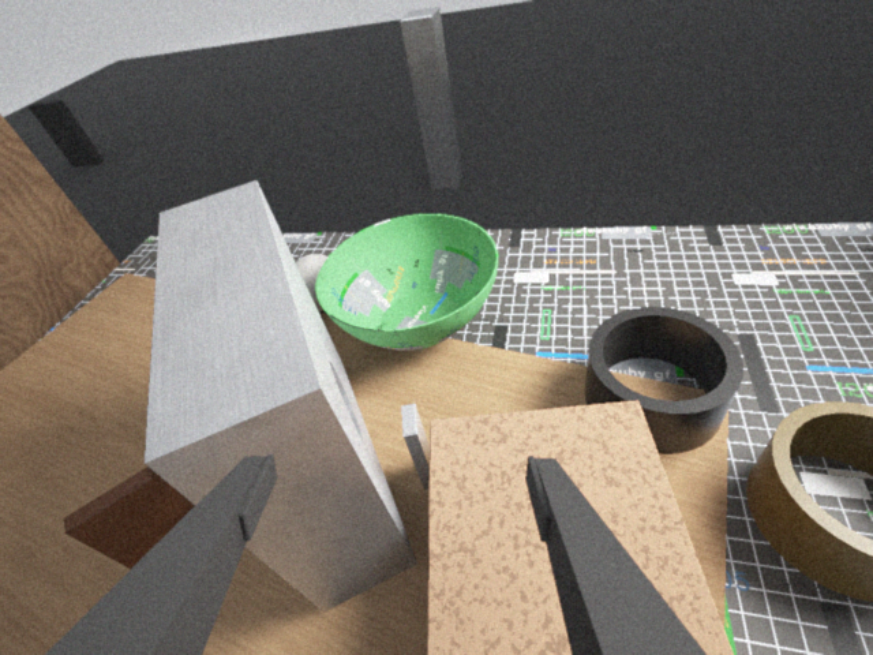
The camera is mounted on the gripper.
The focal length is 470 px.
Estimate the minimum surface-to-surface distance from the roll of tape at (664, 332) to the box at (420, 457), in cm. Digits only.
12

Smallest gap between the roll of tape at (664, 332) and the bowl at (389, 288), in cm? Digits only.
9

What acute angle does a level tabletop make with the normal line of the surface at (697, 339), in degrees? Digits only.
0

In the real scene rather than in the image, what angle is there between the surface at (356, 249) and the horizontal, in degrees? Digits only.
73

